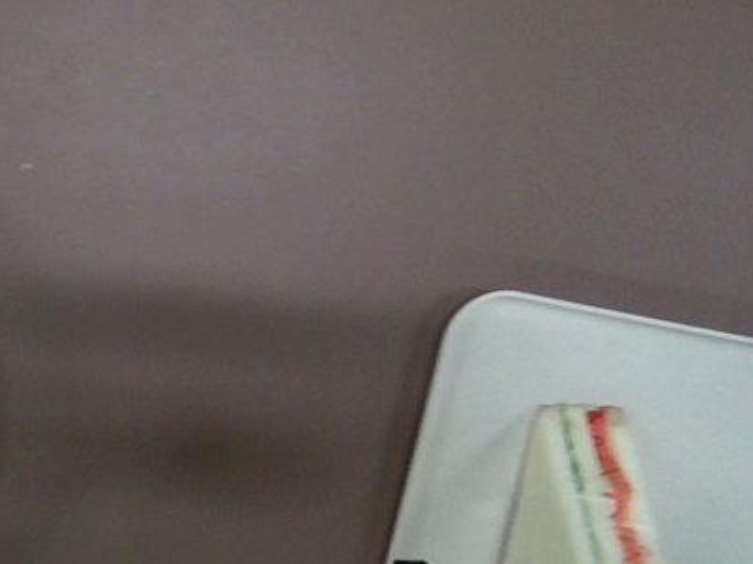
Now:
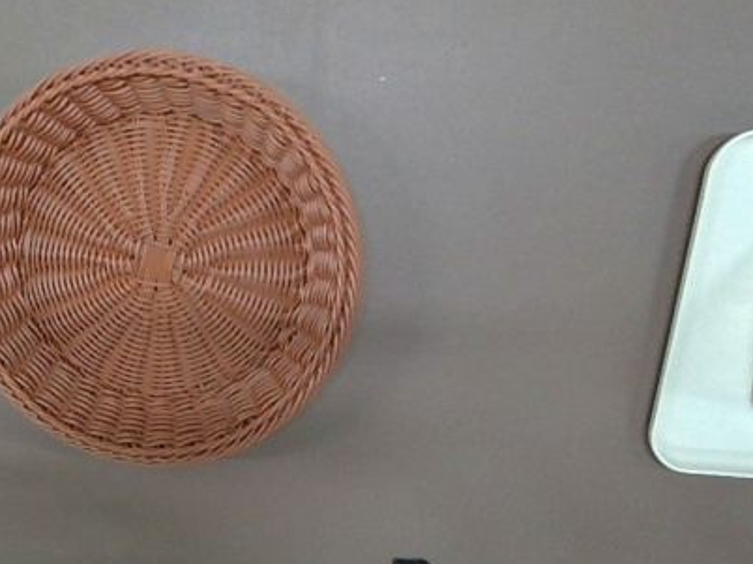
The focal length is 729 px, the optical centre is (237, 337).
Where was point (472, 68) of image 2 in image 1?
[150, 166]
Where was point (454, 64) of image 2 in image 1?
[125, 158]
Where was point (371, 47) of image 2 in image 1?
[14, 122]
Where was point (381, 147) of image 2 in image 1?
[24, 256]
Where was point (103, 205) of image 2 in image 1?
out of view
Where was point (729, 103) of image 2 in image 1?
[477, 252]
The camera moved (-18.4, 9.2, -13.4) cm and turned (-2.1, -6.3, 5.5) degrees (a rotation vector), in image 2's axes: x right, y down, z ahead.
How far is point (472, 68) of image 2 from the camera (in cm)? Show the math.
In image 1: (150, 166)
Lens distortion: small
Without the rotation = (150, 166) rotated by (2.1, 6.3, -5.5) degrees = (213, 144)
Shift in x = 213 - 472 = -259 px
Pixels from centre = 213 - 237 = -24 px
Depth = (focal length * move right - pixels from centre * move ahead) / shift = (729 * (-18.4) - (-24) * (-13.4)) / (-259) = (-13413.6 - 321.6) / (-259) = -13735.2 / (-259) = 53.0 cm
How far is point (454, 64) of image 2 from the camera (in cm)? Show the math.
In image 1: (125, 158)
Lens distortion: small
Without the rotation = (125, 158) rotated by (2.1, 6.3, -5.5) degrees = (187, 140)
Shift in x = 187 - 454 = -267 px
Pixels from centre = 187 - 237 = -50 px
Depth = (focal length * move right - pixels from centre * move ahead) / shift = (729 * (-18.4) - (-50) * (-13.4)) / (-267) = (-13413.6 - 670) / (-267) = -14083.6 / (-267) = 52.7 cm
